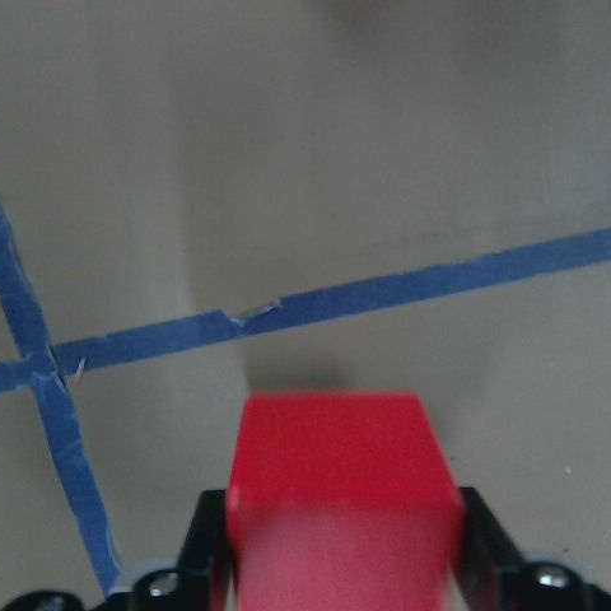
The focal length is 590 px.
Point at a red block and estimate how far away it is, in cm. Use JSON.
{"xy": [345, 509], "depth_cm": 13.0}
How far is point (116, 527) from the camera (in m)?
0.190
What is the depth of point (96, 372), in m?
0.173
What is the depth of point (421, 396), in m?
0.185
